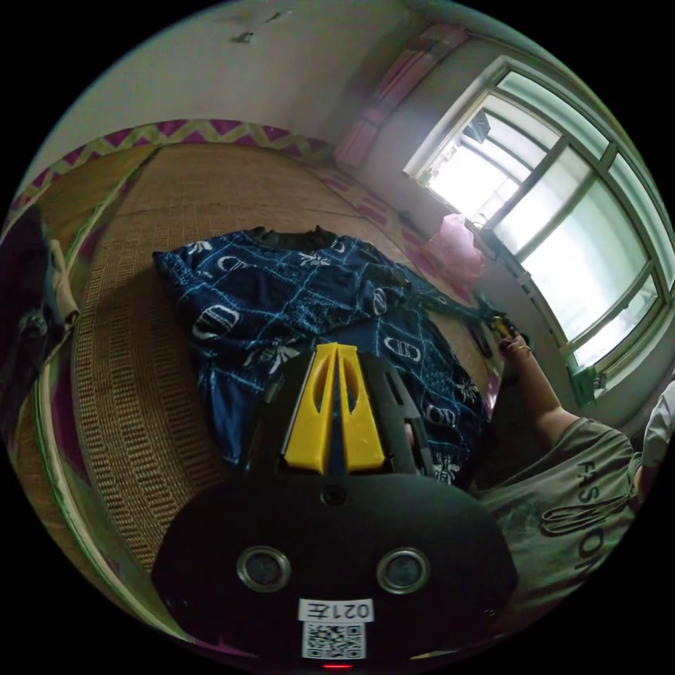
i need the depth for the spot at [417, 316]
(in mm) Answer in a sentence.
The photo places the spot at [417, 316] at a depth of 622mm.
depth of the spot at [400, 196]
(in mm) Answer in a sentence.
From the viewpoint of this photo, the spot at [400, 196] is 1532mm away.
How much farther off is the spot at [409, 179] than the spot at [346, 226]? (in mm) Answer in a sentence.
Relative to the camera, the spot at [409, 179] is deeper than the spot at [346, 226] by 604mm.
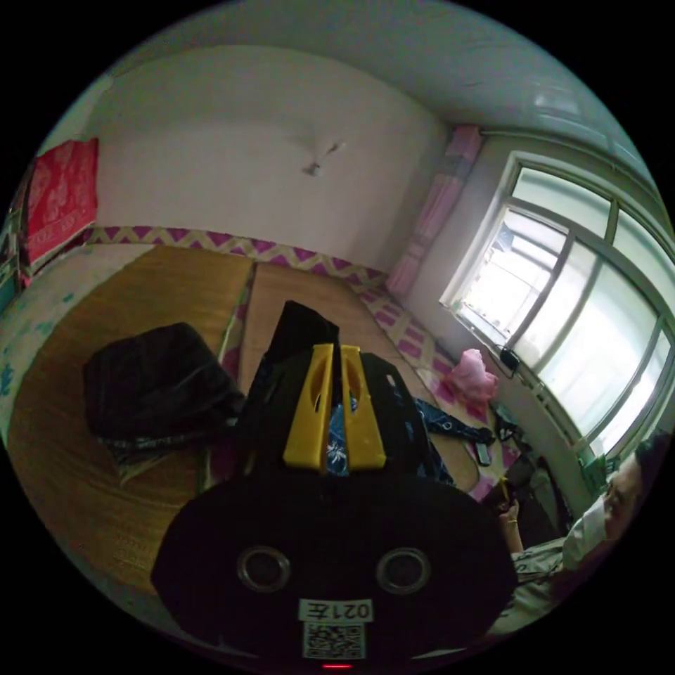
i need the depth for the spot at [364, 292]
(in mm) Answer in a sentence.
The photo places the spot at [364, 292] at a depth of 2390mm.
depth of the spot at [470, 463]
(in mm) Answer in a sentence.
From the viewpoint of this photo, the spot at [470, 463] is 880mm away.
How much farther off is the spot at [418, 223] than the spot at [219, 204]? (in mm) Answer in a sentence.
Relative to the camera, the spot at [418, 223] is deeper than the spot at [219, 204] by 731mm.
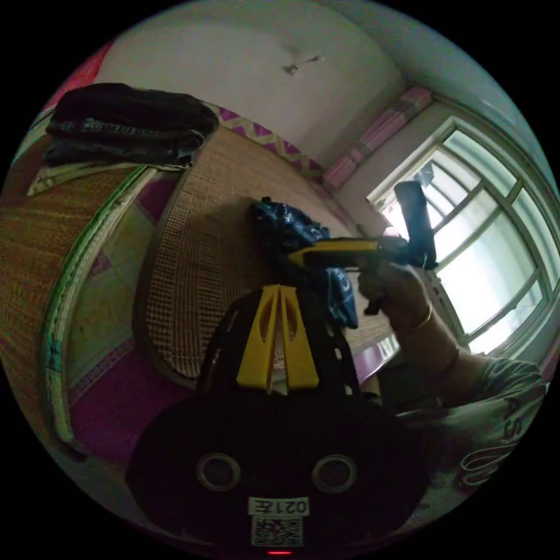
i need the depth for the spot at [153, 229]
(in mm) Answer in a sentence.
The photo places the spot at [153, 229] at a depth of 272mm.
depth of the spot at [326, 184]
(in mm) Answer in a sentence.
From the viewpoint of this photo, the spot at [326, 184] is 2327mm away.
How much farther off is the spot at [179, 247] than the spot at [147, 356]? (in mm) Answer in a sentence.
Relative to the camera, the spot at [179, 247] is deeper than the spot at [147, 356] by 118mm.
